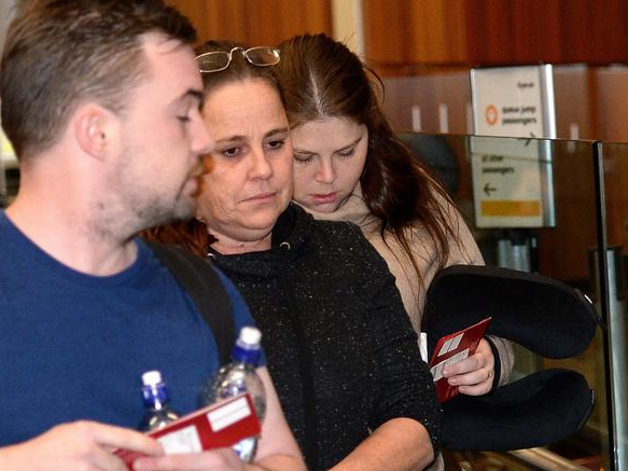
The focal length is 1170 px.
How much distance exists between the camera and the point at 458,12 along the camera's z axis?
6.34 metres

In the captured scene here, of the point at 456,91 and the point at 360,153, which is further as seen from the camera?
the point at 456,91

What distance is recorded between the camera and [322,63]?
248cm

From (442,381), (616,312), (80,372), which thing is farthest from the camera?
(616,312)

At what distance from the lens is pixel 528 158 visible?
3716 millimetres

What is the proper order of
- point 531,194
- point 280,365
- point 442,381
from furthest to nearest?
point 531,194 → point 442,381 → point 280,365

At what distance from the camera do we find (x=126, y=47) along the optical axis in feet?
5.22

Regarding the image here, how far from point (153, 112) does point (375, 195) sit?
1064 millimetres

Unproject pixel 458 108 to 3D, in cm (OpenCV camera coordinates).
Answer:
(80, -70, 646)

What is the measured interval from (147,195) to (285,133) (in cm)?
59

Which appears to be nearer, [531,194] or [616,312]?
[616,312]

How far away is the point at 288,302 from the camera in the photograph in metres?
2.06

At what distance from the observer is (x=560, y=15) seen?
245 inches

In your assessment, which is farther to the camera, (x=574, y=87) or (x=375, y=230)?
(x=574, y=87)

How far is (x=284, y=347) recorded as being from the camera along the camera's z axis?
6.63ft

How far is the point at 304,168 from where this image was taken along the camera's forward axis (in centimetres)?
247

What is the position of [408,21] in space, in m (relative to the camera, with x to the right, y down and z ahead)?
(0.51, -1.16, 6.34)

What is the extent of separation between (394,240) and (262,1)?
3150 millimetres

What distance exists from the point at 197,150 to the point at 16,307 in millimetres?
326

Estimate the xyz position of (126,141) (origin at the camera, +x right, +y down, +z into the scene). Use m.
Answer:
(-0.25, -0.13, 1.57)

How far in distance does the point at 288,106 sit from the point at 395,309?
1.80 feet

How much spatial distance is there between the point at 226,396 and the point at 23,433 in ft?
0.89

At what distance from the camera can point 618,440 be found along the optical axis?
3.19 meters
